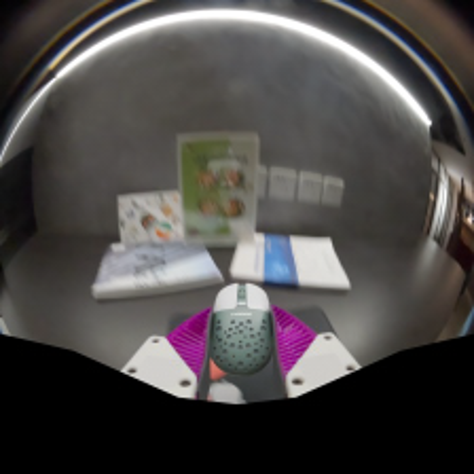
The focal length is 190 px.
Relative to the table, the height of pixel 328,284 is 20 mm.
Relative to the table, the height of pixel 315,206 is 129 mm.
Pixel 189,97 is 461 mm above the table.
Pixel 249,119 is 391 mm above the table.
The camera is 270 mm above the table.
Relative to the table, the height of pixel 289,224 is 53 mm.
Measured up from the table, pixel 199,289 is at 0 mm.
